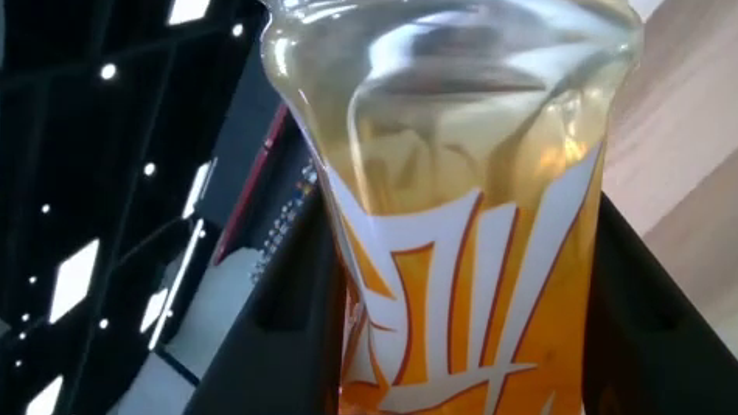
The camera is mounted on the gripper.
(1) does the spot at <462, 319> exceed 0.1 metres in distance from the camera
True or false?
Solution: false
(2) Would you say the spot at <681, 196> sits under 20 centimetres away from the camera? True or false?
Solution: false
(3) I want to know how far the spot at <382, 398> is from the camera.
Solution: 8.9 centimetres
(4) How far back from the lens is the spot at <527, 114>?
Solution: 7.3 centimetres
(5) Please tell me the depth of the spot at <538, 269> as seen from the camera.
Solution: 8.0 centimetres
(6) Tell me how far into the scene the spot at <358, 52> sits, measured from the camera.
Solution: 7.6 centimetres
